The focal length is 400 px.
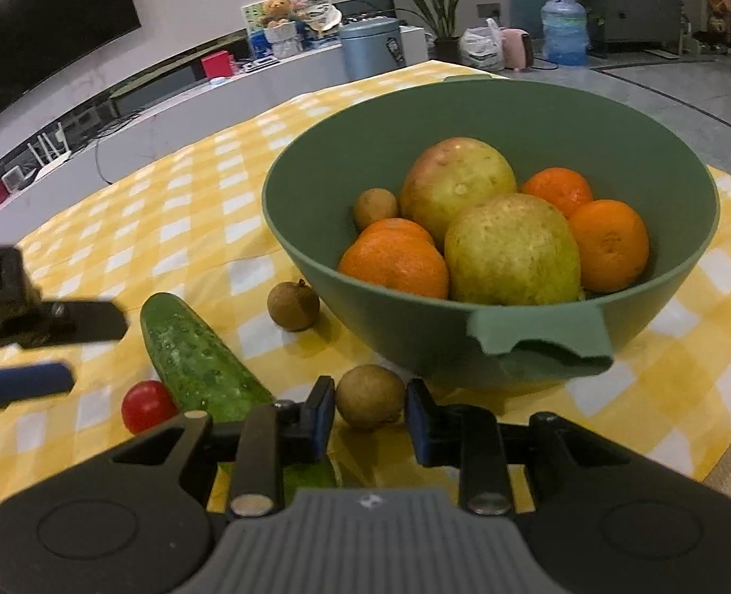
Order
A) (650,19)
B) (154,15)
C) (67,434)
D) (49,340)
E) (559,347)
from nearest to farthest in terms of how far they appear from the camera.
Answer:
(559,347) < (49,340) < (67,434) < (154,15) < (650,19)

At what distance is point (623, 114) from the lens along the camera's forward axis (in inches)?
6.66

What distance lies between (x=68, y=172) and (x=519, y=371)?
185.4cm

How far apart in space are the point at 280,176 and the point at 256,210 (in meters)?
0.149

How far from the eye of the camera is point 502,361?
8.5cm

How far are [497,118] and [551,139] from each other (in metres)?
0.037

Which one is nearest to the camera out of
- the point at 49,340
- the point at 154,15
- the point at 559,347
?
the point at 559,347

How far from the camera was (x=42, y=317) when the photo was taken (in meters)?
0.114

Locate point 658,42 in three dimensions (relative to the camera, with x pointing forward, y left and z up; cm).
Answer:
(195.7, -218.4, 189.8)

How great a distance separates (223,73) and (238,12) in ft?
1.072

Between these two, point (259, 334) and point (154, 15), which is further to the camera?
point (154, 15)

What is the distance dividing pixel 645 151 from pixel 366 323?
0.167 metres

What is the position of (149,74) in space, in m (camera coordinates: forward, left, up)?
(1.448, 0.987, 1.009)

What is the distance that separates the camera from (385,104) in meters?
0.225

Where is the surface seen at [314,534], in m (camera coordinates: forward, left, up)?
(0.052, 0.008, -0.035)

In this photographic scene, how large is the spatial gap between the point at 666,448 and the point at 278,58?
72.49 inches

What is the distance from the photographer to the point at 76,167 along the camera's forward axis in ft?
4.311

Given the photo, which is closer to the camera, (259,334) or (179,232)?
(259,334)

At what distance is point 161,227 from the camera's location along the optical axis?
0.342 meters

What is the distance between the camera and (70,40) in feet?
3.612

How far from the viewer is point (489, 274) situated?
0.472 ft

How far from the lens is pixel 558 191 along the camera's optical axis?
193 millimetres
